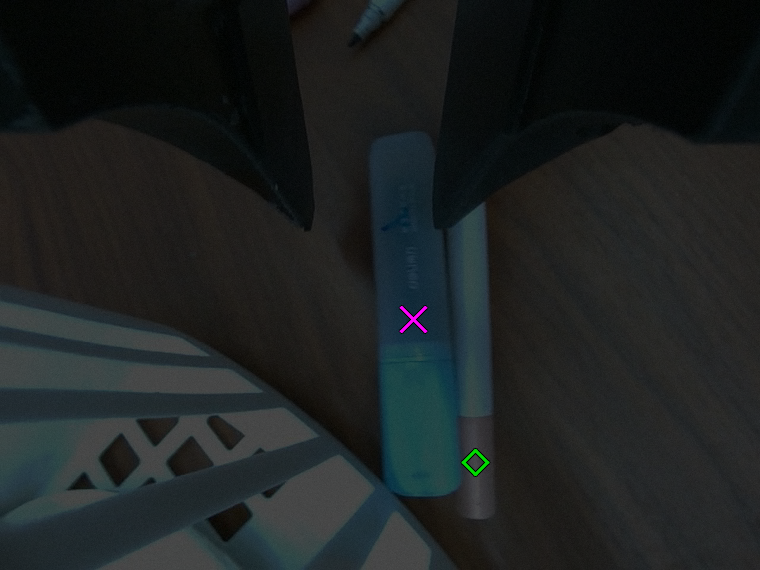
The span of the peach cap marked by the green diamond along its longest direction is 3.0 centimetres.
